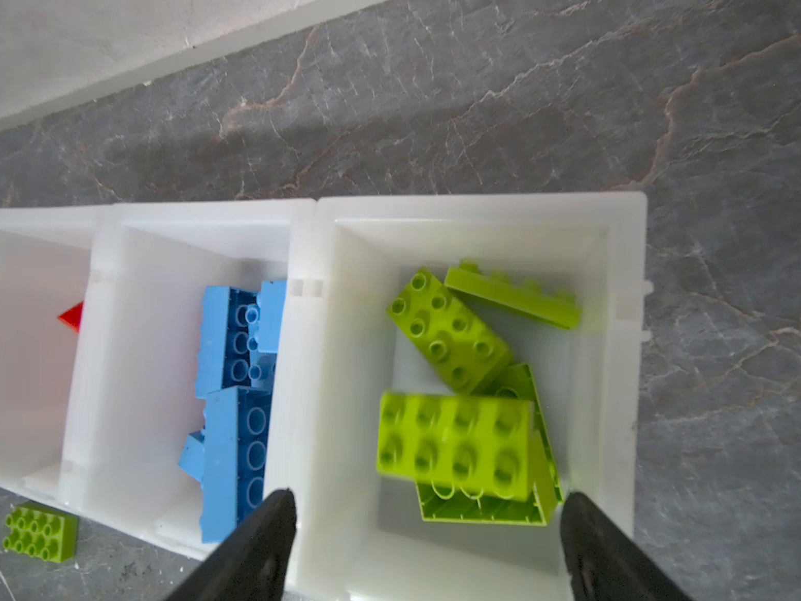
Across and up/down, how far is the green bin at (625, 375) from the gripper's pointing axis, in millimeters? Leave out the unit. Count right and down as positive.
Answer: [61, -23]
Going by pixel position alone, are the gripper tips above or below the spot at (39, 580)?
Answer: above
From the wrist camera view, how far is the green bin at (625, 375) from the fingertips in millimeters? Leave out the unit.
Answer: 69
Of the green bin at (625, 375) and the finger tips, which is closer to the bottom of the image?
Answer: the finger tips
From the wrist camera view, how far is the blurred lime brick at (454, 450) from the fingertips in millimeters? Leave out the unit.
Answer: 43
